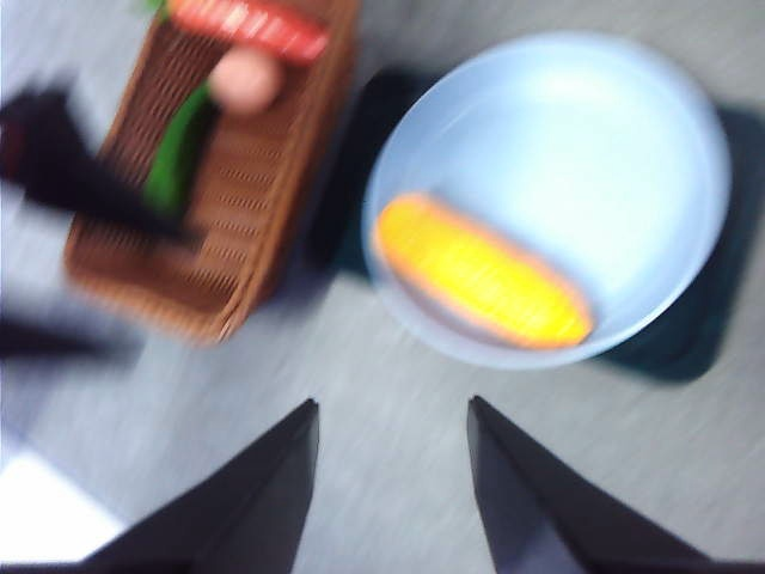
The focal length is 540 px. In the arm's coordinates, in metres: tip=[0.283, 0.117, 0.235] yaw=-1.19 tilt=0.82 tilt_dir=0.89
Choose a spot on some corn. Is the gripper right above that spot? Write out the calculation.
Corn: at (469, 268)
Where the gripper would land: (563, 447)
Gap right in the image: about -0.032 m
Gap up in the image: about 0.094 m
Image right, in the arm's axes = (cos(yaw), sin(yaw)) = (cos(-1.19), sin(-1.19)) = (0.372, -0.928)
Image up, in the arm's axes = (-sin(yaw), cos(yaw)) = (0.928, 0.372)
Move = gap right * image right + gap up * image up = -0.032 * (0.372, -0.928) + 0.094 * (0.928, 0.372) = (0.075, 0.065) m
Goal = tip + move = (0.283, 0.117) + (0.075, 0.065) = (0.358, 0.182) m
Length of the move = sqrt(0.075^2 + 0.065^2) = 0.099 m
Lined up (within 0.02 m)? 0.099 >= 0.02, so no
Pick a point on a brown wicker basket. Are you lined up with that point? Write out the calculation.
Brown wicker basket: at (258, 162)
Where the gripper would land: (563, 447)
Gap right in the image: about -0.207 m
Gap up in the image: about 0.214 m
Image right, in the arm's axes = (cos(yaw), sin(yaw)) = (cos(-1.19), sin(-1.19)) = (0.372, -0.928)
Image up, in the arm's axes = (-sin(yaw), cos(yaw)) = (0.928, 0.372)
Move = gap right * image right + gap up * image up = -0.207 * (0.372, -0.928) + 0.214 * (0.928, 0.372) = (0.122, 0.272) m
Goal = tip + move = (0.283, 0.117) + (0.122, 0.272) = (0.405, 0.389) m
Length of the move = sqrt(0.122^2 + 0.272^2) = 0.298 m
Lined up (within 0.02 m)? 0.298 >= 0.02, so no
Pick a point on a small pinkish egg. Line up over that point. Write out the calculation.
Small pinkish egg: at (248, 78)
Where the gripper would land: (563, 447)
Gap right in the image: about -0.193 m
Gap up in the image: about 0.263 m
Image right, in the arm's axes = (cos(yaw), sin(yaw)) = (cos(-1.19), sin(-1.19)) = (0.372, -0.928)
Image up, in the arm's axes = (-sin(yaw), cos(yaw)) = (0.928, 0.372)
Move = gap right * image right + gap up * image up = -0.193 * (0.372, -0.928) + 0.263 * (0.928, 0.372) = (0.172, 0.277) m
Goal = tip + move = (0.283, 0.117) + (0.172, 0.277) = (0.455, 0.394) m
Length of the move = sqrt(0.172^2 + 0.277^2) = 0.326 m
Lined up before the move (within 0.02 m)? 0.326 >= 0.02, so no
